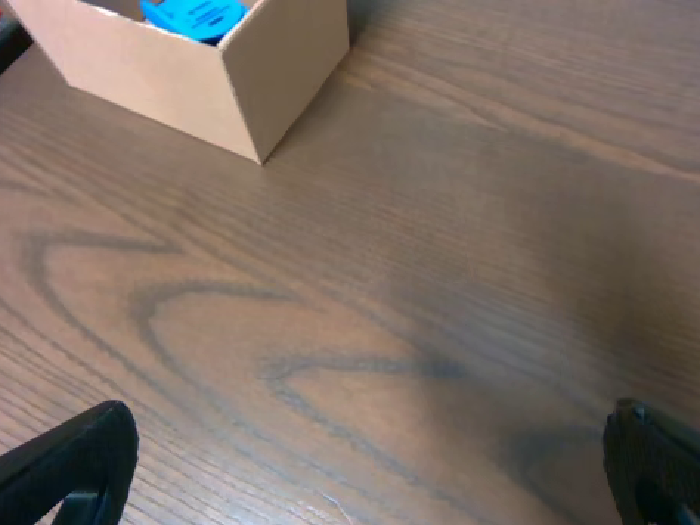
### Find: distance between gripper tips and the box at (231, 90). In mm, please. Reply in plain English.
The fingertips are 242 millimetres from the box at (231, 90).

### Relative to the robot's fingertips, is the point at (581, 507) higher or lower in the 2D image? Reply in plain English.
The point at (581, 507) is lower in the 2D image.

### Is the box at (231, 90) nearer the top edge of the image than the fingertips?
Yes.

